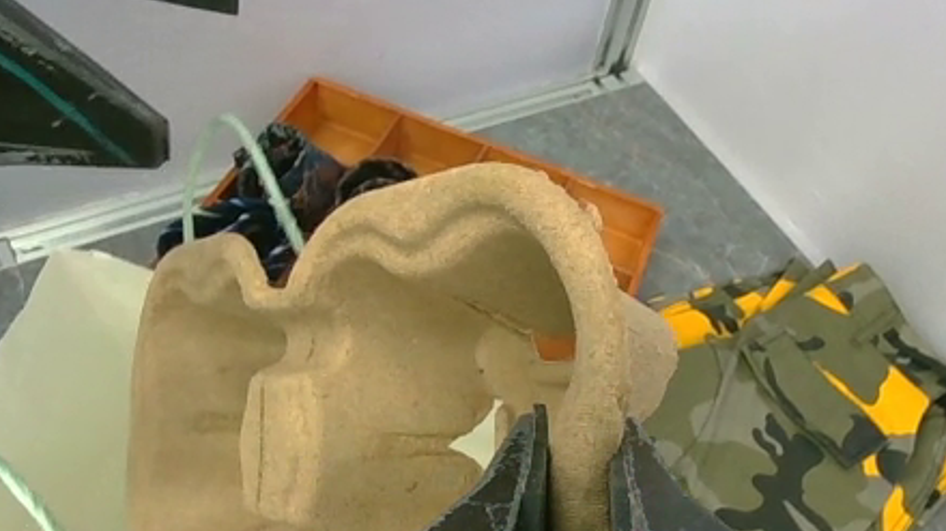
(1) In this picture, the moulded pulp cup carrier near 338,405 is left of the gripper or right?
Solution: left
(2) Robot, how far forward along the tool axis is the moulded pulp cup carrier near 338,405 from your fingertips? Measure in cm.
Solution: 2.3
